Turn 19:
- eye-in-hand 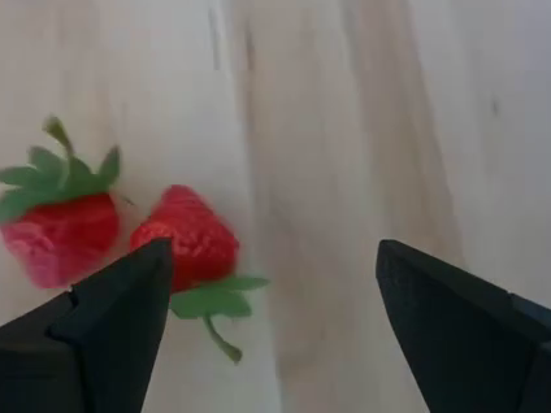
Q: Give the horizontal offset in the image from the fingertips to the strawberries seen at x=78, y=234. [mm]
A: 52 millimeters to the left
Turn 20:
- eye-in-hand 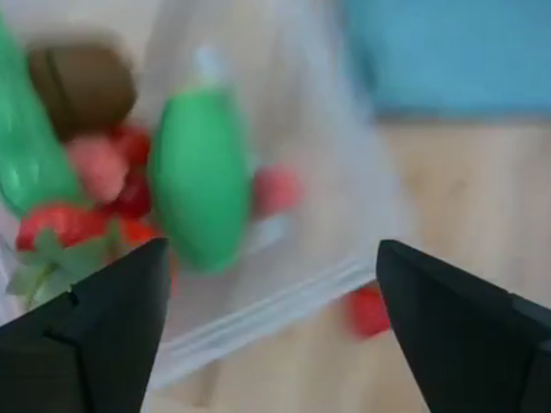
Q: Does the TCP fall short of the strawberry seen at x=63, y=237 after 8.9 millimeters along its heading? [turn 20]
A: yes
